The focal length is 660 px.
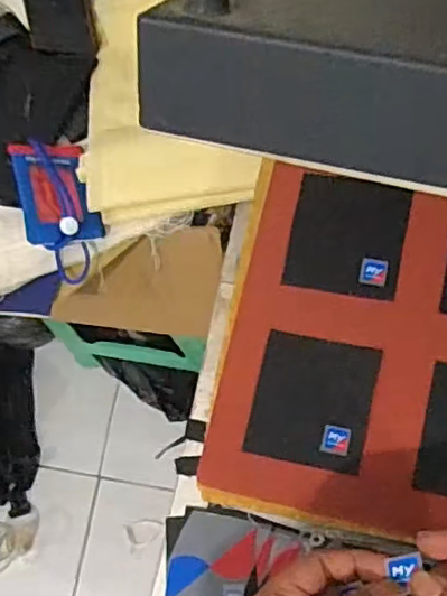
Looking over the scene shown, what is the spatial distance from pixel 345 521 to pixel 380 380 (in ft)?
0.362

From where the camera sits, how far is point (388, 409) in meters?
0.489

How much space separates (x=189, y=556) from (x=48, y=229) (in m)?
0.355

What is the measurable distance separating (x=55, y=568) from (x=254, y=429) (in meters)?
0.899

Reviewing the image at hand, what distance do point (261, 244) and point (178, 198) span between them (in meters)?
0.198

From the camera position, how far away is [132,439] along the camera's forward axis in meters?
1.280

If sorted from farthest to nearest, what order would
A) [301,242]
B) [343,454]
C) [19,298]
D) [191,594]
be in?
1. [19,298]
2. [191,594]
3. [301,242]
4. [343,454]

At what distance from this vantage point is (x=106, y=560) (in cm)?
121.1

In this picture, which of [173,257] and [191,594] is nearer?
[191,594]

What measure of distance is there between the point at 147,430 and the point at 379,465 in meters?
0.857

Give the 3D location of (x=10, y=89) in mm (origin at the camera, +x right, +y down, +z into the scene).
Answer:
(-244, -231, 829)

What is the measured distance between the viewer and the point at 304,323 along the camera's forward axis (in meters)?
0.522

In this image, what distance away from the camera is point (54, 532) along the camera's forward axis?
1.244 metres

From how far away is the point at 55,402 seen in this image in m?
1.325

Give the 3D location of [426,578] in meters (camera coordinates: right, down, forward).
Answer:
(0.105, 0.145, 0.320)

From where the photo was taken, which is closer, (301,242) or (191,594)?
(301,242)

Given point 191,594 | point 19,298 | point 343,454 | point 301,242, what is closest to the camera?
point 343,454

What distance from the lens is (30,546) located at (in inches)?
48.64

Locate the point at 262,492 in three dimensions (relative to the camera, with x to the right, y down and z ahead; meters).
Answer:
(0.030, 0.149, 0.487)

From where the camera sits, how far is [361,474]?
18.58 inches

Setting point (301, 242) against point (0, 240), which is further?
point (0, 240)

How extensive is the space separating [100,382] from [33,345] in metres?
0.150

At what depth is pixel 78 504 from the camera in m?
1.255
